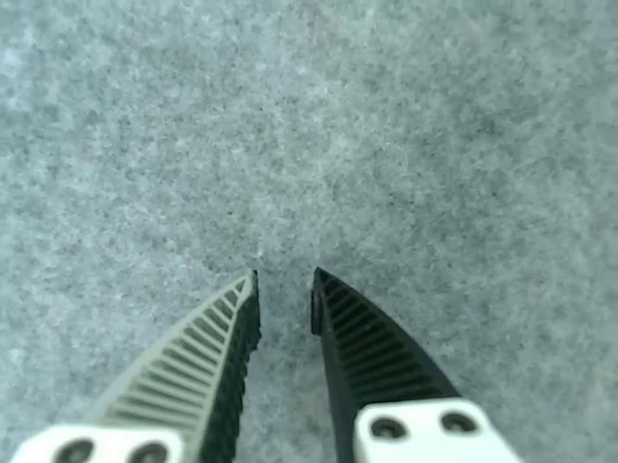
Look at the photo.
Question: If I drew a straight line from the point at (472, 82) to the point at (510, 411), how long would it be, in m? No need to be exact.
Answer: It comes to 0.10 m.

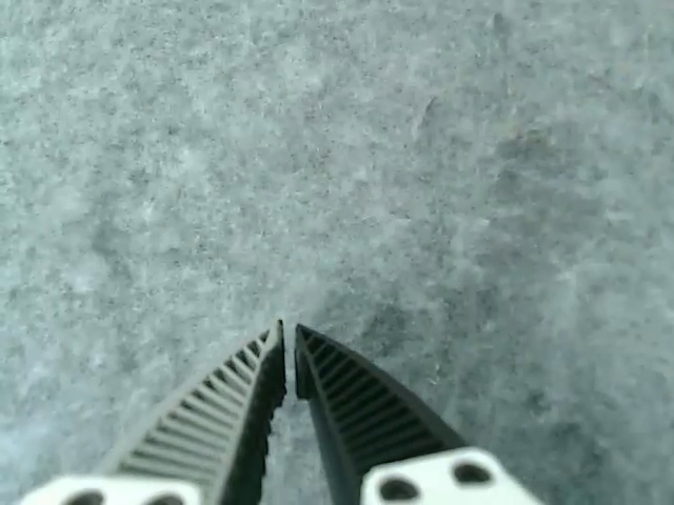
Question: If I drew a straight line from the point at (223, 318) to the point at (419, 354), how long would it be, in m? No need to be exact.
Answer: It comes to 0.06 m.

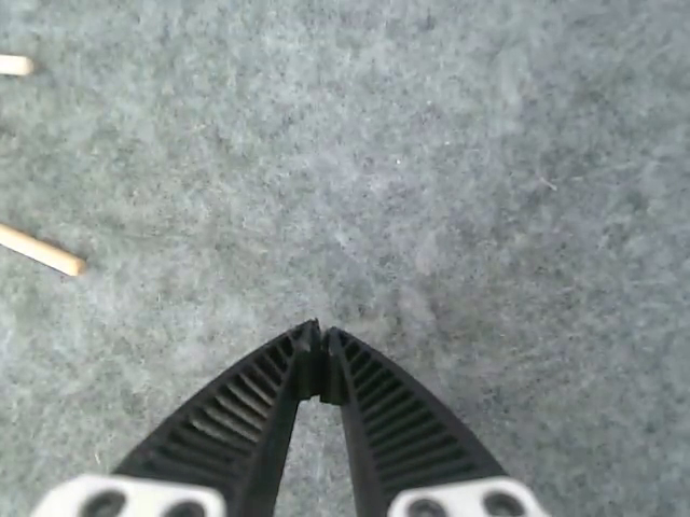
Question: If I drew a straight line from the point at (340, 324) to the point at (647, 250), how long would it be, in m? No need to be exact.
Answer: It comes to 0.08 m.

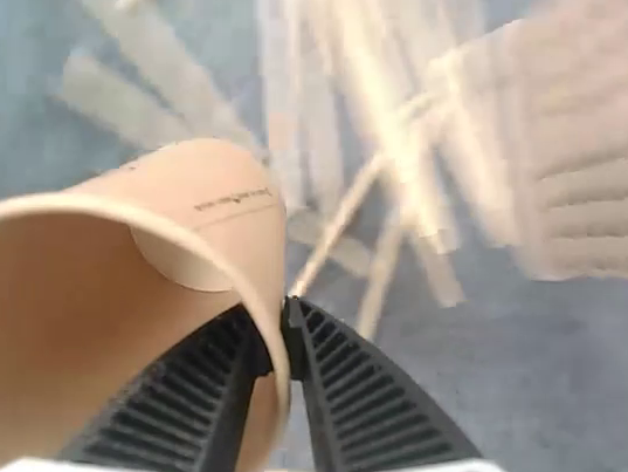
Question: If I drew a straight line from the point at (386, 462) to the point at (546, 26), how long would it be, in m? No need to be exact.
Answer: It comes to 0.23 m.

